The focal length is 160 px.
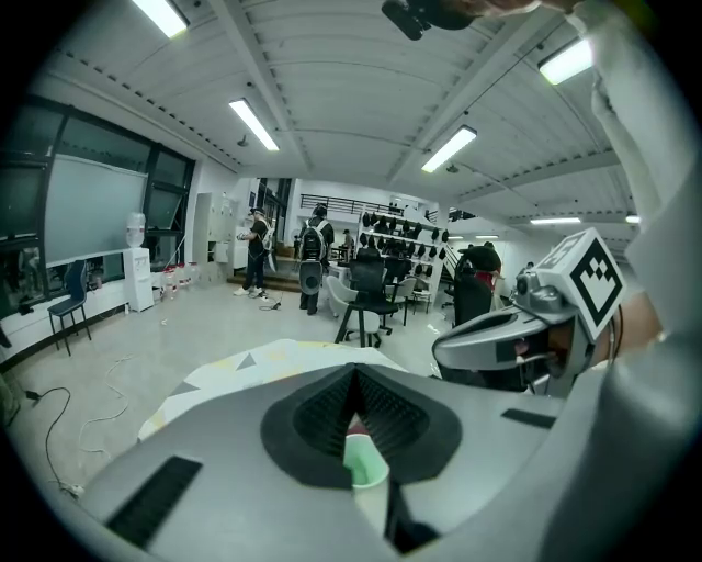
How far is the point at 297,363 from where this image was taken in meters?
0.41

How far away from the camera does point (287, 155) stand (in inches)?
110.16

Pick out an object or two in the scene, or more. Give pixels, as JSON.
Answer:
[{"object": "cup", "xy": [364, 462]}]

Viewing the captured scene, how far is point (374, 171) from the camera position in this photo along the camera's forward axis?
3.28m

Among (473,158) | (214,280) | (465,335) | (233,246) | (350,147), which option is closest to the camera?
(465,335)

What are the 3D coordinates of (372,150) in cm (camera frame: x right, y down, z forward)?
(39.4, -235.6, 248.2)

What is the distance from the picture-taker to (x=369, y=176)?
3.46 metres

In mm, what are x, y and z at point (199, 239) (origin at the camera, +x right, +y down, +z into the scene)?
(-2878, -815, 2446)

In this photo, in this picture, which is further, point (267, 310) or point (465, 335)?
point (267, 310)

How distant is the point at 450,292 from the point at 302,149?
14.042ft

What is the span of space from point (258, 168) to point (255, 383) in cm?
467.4

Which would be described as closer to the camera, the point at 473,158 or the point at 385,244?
the point at 473,158

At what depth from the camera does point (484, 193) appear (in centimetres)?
268.4

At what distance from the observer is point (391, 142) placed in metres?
2.09

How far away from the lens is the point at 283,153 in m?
2.72

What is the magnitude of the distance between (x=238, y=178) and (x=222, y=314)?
3.58 metres

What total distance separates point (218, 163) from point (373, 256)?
387.3 cm

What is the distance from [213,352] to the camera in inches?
48.15
